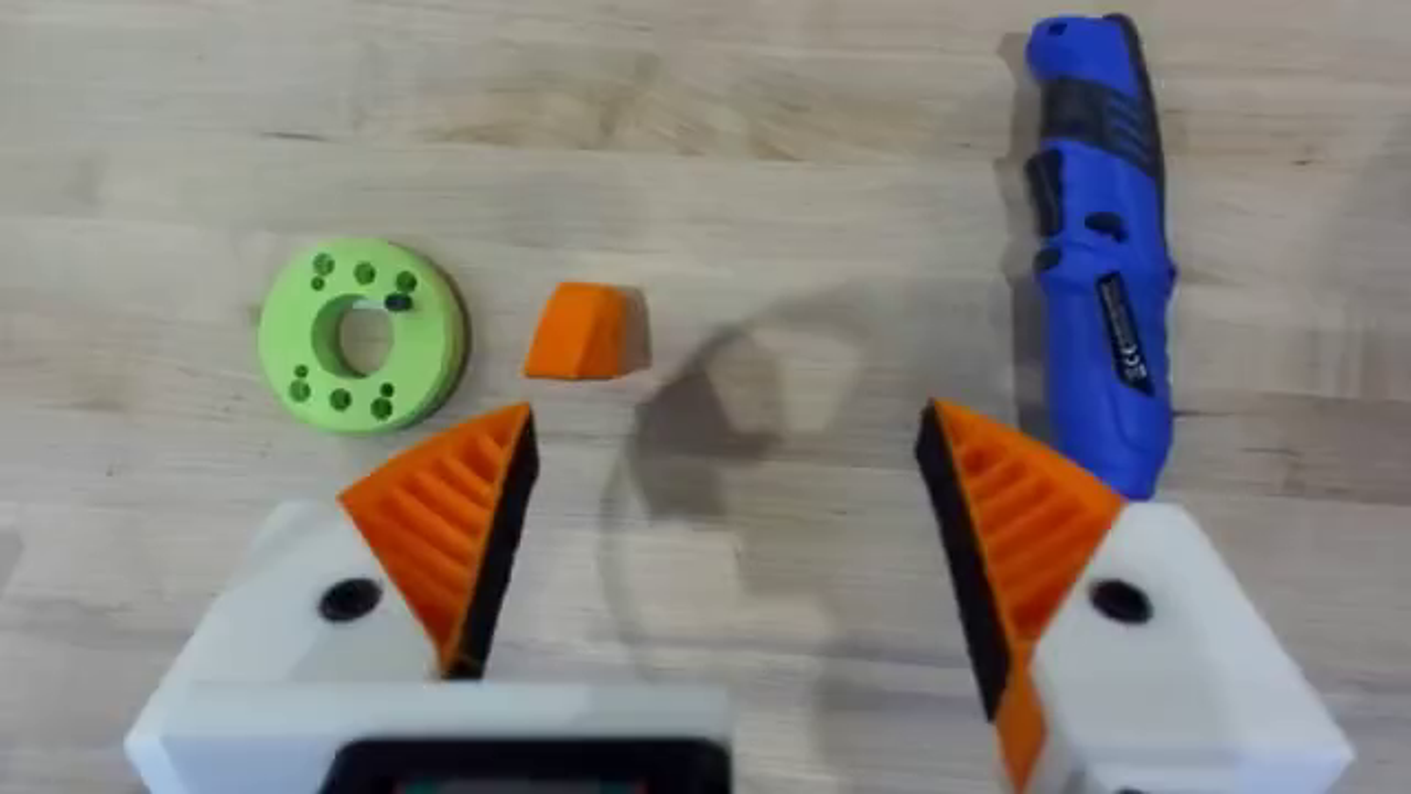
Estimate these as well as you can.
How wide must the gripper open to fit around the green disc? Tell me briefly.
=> Close to 92 millimetres.
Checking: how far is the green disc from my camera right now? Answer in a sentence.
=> It's 360 millimetres away.
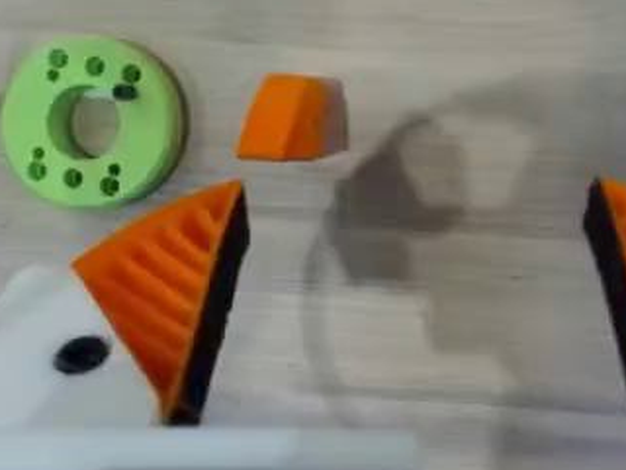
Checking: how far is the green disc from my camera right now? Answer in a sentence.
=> It's 358 millimetres away.
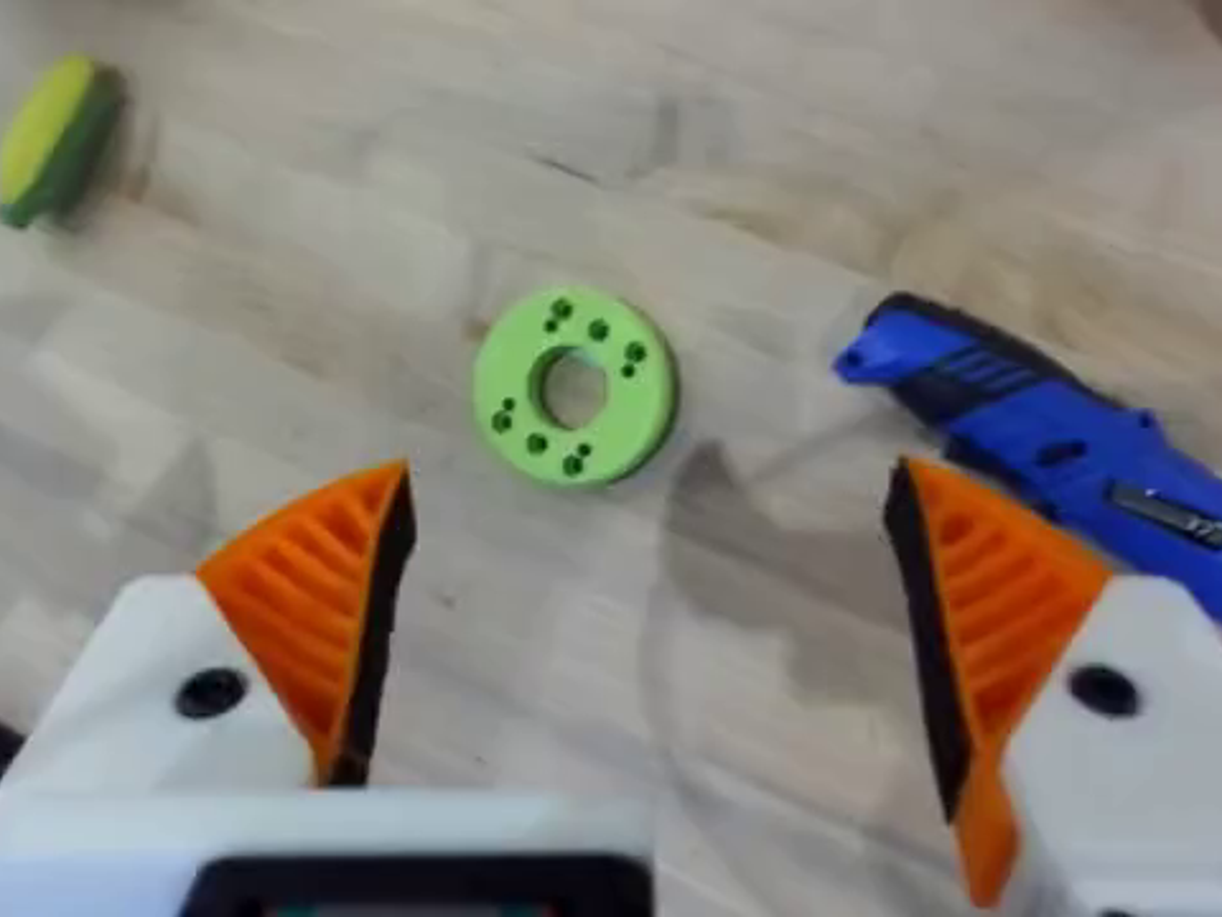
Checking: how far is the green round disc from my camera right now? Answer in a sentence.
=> It's 408 millimetres away.
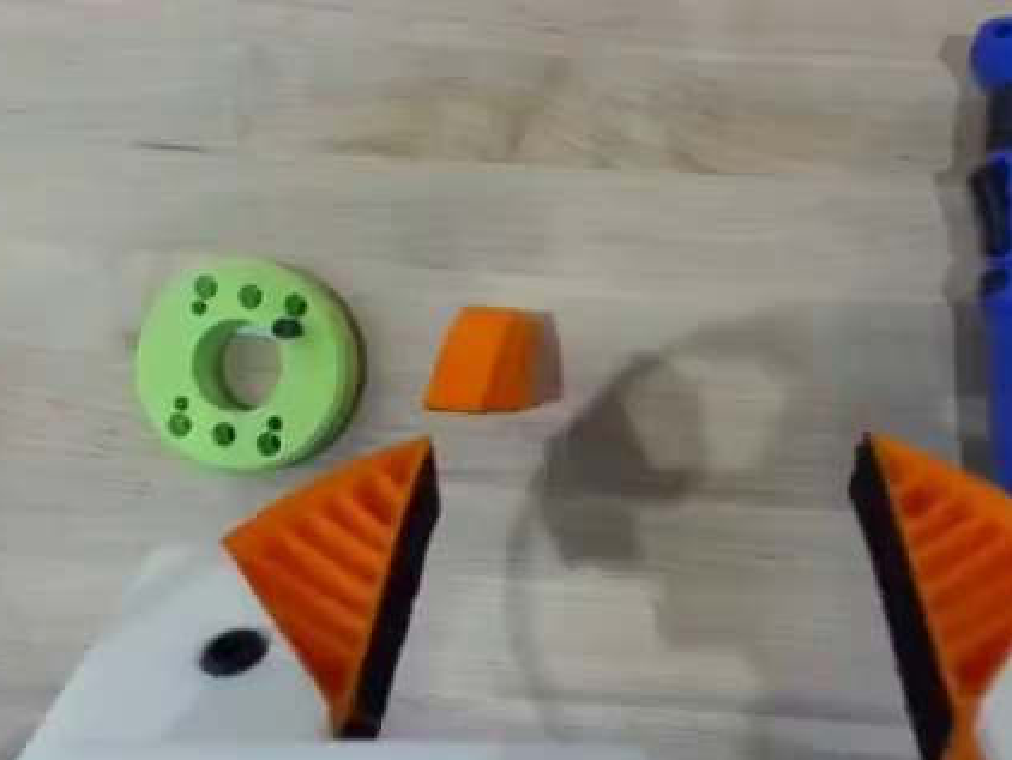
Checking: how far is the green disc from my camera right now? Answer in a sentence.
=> It's 359 millimetres away.
